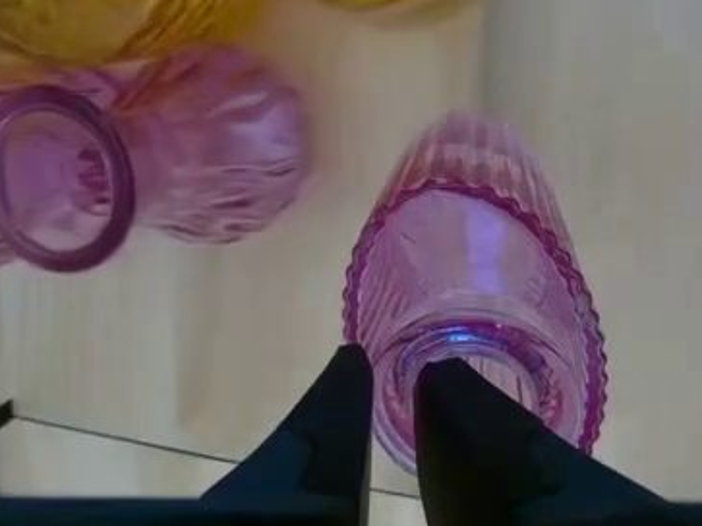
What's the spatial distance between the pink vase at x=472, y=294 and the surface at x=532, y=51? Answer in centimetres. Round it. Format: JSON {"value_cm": 17}
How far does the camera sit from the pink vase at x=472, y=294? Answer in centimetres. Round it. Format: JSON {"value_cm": 10}
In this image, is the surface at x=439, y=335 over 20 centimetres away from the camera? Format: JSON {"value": false}
